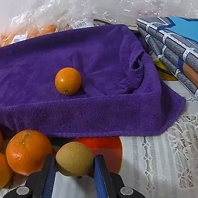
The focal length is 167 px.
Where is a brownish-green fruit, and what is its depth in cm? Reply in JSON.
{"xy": [75, 159], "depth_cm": 11.1}
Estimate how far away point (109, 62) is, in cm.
23.0
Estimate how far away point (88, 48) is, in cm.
27.2
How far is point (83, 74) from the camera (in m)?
0.23
